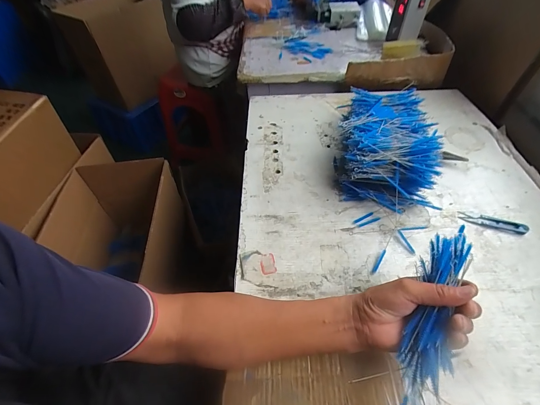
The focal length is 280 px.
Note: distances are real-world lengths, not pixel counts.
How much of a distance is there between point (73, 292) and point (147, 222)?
3.289 feet

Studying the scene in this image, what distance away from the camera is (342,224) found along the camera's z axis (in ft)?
1.665

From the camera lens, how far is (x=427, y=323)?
1.002ft

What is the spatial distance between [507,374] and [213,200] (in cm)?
118.6

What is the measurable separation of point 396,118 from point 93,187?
105.5cm

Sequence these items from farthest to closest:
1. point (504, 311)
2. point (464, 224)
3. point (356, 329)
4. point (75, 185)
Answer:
point (75, 185)
point (464, 224)
point (504, 311)
point (356, 329)

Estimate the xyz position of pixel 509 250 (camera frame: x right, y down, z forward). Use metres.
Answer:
(0.400, 0.079, 0.467)

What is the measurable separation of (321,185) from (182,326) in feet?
1.208

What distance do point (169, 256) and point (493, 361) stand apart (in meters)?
1.122

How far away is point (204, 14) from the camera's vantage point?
96.8cm

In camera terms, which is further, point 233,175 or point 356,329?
point 233,175

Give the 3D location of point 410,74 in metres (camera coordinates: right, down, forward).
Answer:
(0.413, -0.379, 0.825)

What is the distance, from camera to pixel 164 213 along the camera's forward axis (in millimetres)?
1148

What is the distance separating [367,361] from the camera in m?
0.354

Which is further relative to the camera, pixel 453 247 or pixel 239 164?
pixel 239 164

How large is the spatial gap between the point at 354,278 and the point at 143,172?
0.881 meters

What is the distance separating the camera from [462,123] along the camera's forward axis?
70.1 cm

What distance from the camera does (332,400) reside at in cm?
33.8

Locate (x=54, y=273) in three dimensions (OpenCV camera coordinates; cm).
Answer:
(-19.4, 6.4, 25.2)

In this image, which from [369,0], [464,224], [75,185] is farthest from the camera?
[369,0]

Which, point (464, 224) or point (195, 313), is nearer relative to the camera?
point (195, 313)

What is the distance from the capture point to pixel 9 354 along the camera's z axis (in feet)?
0.694

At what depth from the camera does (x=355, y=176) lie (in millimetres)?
502
